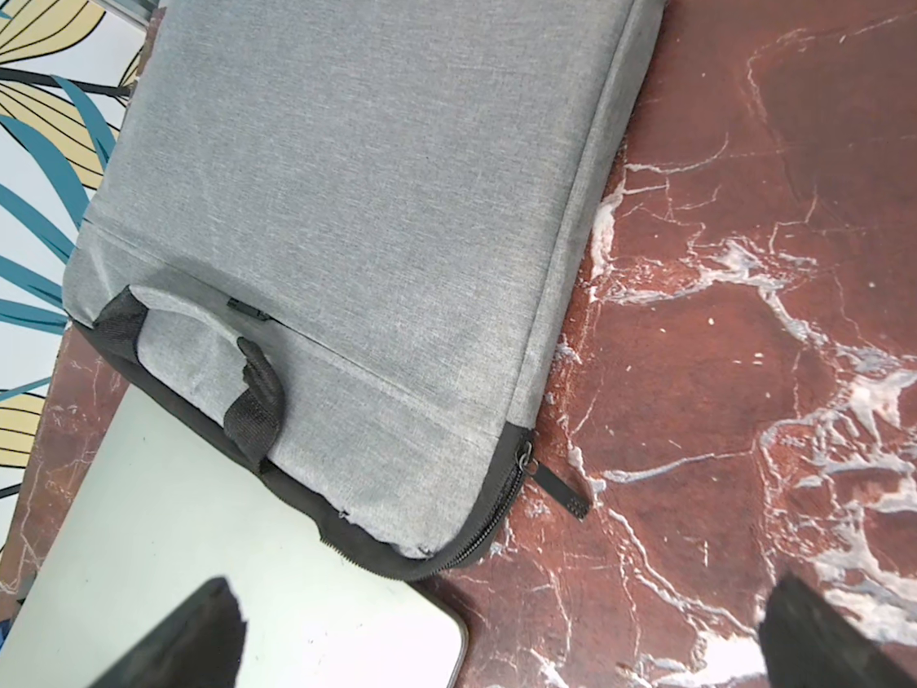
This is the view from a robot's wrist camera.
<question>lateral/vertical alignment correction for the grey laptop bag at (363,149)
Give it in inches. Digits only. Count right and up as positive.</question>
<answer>-3.0, 0.8</answer>
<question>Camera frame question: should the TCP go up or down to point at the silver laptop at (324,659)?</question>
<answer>down</answer>
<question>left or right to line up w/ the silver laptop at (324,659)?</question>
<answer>left</answer>
